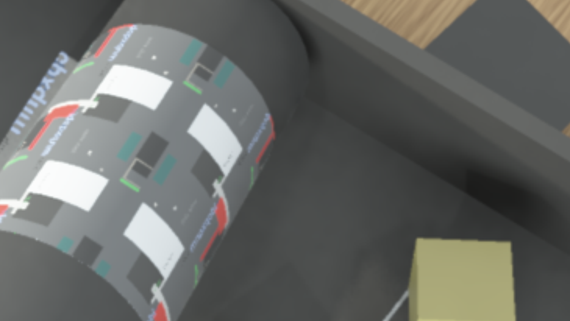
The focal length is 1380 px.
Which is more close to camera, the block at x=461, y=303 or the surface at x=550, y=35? The block at x=461, y=303
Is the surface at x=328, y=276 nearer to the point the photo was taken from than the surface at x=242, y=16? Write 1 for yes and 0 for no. 0
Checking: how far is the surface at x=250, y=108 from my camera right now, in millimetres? 551 mm
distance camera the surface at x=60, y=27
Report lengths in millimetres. 672 mm
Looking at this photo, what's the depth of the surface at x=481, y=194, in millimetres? 664 mm
